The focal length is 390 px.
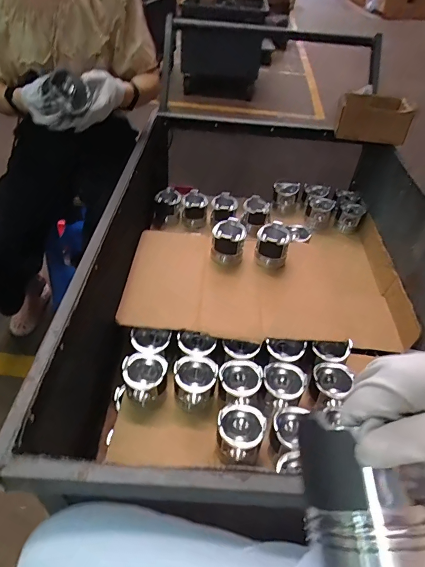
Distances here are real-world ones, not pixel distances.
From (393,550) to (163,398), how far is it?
63.7 centimetres

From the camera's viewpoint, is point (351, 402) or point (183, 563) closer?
point (351, 402)

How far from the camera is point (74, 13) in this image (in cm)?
90.0

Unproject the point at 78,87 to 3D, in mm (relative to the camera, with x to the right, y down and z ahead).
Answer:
(-271, -396, 785)

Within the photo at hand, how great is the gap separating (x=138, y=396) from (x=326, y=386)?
382mm

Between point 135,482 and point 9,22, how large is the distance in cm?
102.1

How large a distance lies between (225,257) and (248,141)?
0.60 m

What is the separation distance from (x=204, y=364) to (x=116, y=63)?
814mm

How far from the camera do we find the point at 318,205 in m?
1.35

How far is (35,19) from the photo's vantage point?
90.1 cm

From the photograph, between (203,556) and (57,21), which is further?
(57,21)

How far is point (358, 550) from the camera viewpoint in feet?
0.68

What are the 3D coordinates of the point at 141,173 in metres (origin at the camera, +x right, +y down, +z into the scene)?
(-0.222, -0.341, 1.201)

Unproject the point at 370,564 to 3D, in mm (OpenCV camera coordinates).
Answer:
(84, 148, 204)

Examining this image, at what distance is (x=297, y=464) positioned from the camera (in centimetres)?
63.9

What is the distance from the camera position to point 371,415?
22.2 cm

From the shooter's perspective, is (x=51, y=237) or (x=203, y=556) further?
(x=51, y=237)

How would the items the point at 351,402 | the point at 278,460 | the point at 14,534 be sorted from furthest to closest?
the point at 14,534 > the point at 278,460 > the point at 351,402

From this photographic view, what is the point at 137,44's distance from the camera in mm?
992

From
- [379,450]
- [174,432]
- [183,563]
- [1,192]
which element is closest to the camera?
[379,450]

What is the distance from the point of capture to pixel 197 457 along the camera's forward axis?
73.3 cm

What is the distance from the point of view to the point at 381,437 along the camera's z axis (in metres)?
0.21

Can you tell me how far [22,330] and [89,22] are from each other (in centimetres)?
98.1
